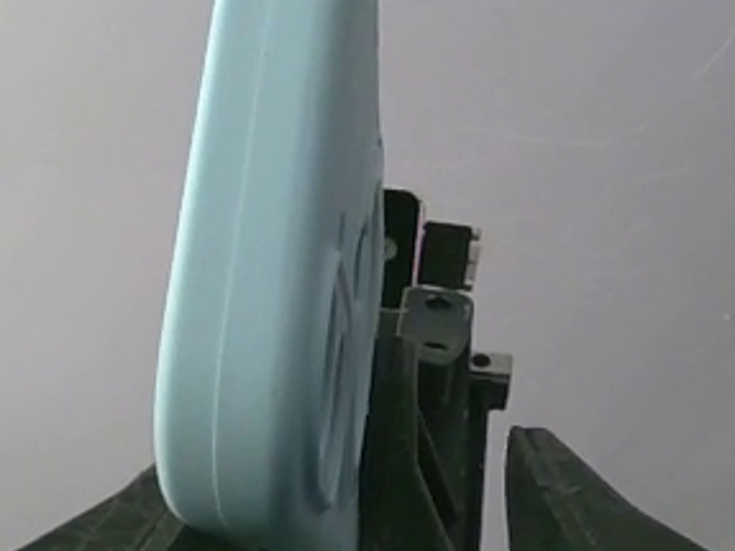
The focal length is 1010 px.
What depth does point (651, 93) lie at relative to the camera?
66.6cm

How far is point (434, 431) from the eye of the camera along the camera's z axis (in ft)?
0.892

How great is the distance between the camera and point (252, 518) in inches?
3.17

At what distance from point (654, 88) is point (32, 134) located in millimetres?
408

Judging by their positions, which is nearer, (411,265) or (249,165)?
(249,165)

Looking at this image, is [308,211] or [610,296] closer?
[308,211]

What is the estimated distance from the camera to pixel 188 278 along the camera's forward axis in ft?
0.269

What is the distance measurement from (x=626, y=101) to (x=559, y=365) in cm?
18.0

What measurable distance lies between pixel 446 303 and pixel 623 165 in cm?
39.3

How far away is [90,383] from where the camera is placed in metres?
0.669

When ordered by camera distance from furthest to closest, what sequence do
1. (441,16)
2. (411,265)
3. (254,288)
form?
(441,16) > (411,265) > (254,288)

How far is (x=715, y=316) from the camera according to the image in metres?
0.674

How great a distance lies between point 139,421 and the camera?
0.671 metres

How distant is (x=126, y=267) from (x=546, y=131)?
29.1 cm

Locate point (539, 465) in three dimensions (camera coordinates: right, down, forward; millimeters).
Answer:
(22, 24, 124)

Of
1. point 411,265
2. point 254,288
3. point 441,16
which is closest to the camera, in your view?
point 254,288

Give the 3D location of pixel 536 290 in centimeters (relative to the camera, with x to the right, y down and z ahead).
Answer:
(11.3, 1.1, 67.0)

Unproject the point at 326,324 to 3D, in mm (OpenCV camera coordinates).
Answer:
(-3, 4, 83)

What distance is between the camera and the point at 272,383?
0.257ft

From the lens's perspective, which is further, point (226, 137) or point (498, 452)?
point (498, 452)

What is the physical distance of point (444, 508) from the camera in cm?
25.6

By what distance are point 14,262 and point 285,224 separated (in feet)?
2.046

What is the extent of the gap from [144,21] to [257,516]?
2.040 feet
